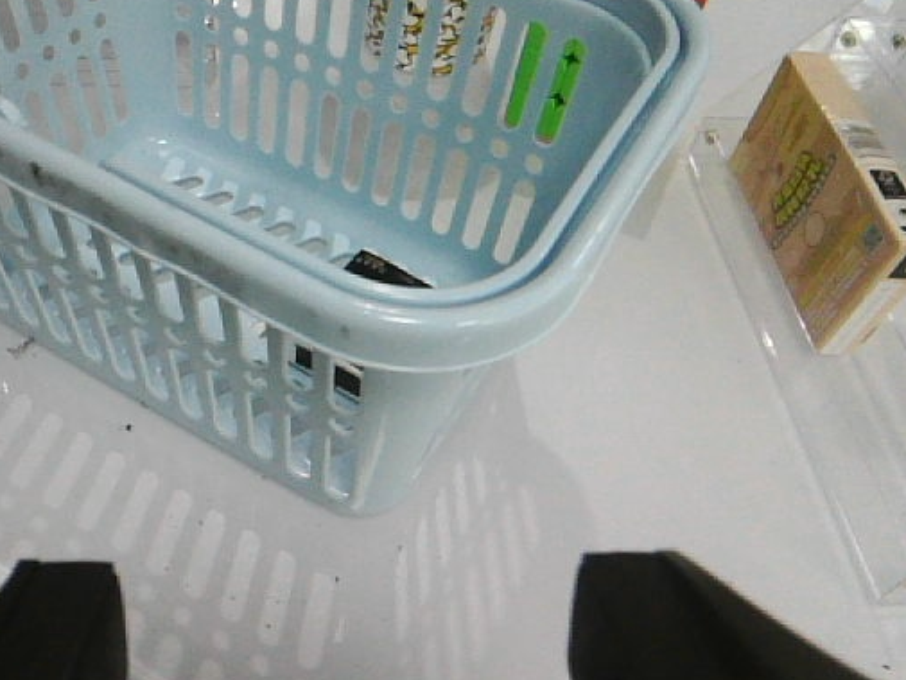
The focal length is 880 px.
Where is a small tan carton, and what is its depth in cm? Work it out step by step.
Position in the image: (824, 187)
Edges: (761, 229), (898, 166)
Apparent size = √((898 − 761)² + (229 − 166)²) = 151 px
True size ≈ 8.3 cm
Distance = focal length × true size ÷ apparent size = 880 × 8.3 ÷ 151 = 48.4 cm
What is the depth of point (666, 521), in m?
0.421
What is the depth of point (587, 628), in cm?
10.5
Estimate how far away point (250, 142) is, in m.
0.510
